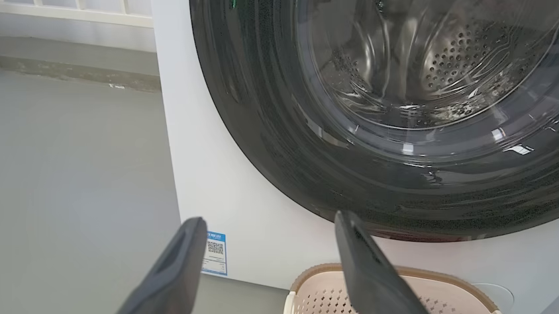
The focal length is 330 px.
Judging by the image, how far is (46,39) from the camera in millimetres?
1209

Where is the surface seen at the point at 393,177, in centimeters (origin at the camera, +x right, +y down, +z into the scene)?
(12.5, 2.3, 35.6)

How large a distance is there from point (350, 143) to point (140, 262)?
0.42 metres

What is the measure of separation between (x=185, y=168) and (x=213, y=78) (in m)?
0.15

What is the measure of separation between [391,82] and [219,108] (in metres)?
0.18

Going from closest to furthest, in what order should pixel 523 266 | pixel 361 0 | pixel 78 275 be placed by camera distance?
pixel 361 0, pixel 523 266, pixel 78 275

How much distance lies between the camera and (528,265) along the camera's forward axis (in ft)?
1.32

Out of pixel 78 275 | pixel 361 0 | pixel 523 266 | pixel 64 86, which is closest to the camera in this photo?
pixel 361 0

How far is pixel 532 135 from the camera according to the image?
1.041 feet

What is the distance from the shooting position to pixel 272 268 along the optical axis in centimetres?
49.2

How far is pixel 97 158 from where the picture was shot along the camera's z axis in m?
0.79

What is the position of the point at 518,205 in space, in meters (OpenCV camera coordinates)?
(0.239, 0.049, 0.317)

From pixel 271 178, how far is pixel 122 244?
1.226 ft

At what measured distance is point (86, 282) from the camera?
509 mm

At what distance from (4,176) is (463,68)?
0.89 m

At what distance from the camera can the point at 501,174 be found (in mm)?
323

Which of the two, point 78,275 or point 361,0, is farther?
point 78,275

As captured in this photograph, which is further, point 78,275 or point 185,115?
point 78,275

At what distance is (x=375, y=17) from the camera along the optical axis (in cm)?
31.8

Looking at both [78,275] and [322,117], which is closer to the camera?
[322,117]

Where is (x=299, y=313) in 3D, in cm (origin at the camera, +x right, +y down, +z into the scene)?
(2.6, 20.0, 40.9)

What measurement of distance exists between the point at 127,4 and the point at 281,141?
3.191 ft

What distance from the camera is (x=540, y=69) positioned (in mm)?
309
